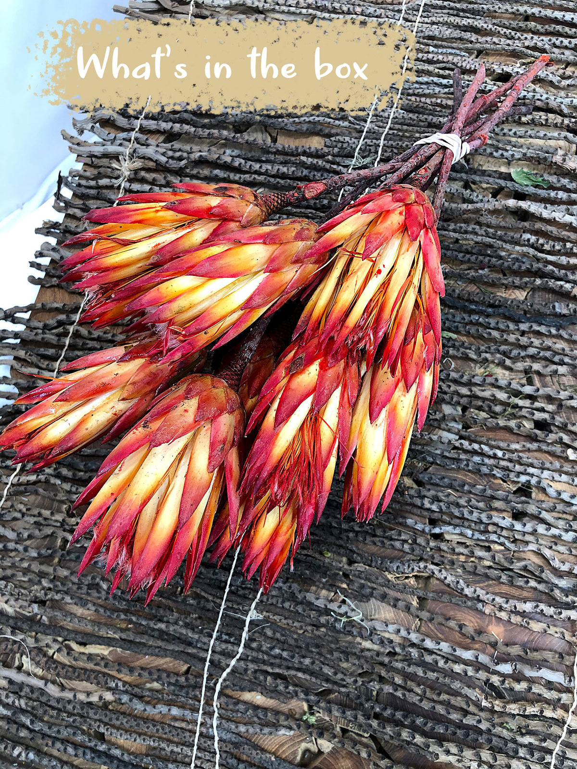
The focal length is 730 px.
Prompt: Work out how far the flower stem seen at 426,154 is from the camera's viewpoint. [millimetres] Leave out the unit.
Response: 370

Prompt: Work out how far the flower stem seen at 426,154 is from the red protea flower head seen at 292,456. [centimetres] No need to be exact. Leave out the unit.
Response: 17

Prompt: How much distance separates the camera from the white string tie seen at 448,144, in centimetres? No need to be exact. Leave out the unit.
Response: 37

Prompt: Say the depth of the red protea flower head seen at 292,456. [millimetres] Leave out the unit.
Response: 323

